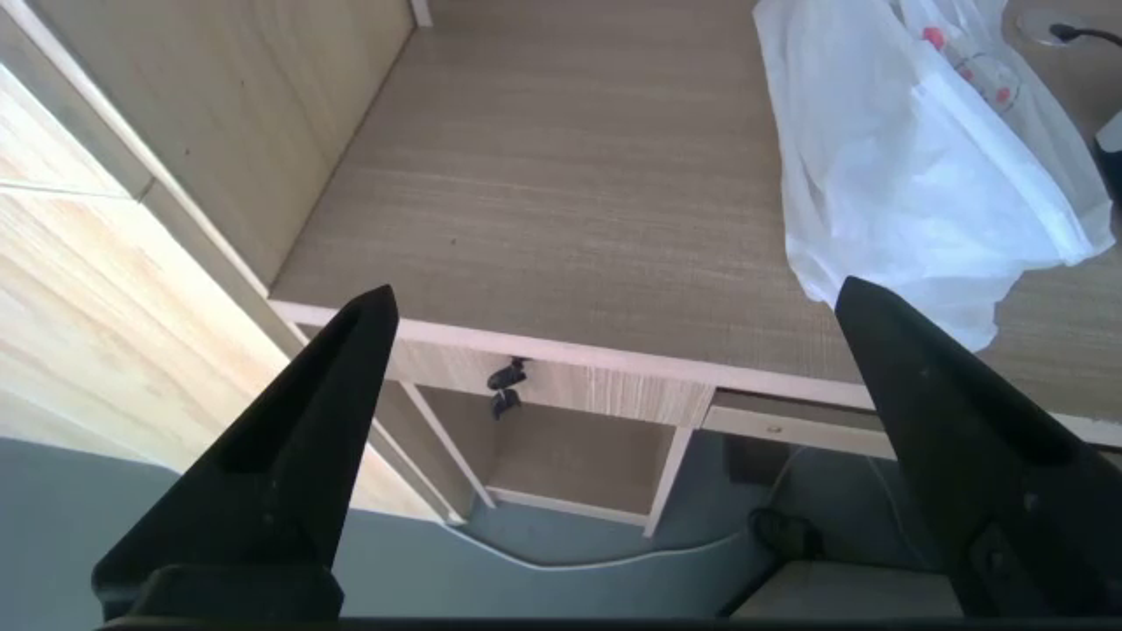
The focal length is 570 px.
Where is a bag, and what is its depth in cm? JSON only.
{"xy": [912, 158], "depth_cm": 27.6}
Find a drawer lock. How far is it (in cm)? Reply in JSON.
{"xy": [509, 375], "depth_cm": 41.7}
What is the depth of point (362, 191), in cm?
44.4
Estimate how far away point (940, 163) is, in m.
0.27
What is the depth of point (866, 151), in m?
0.30
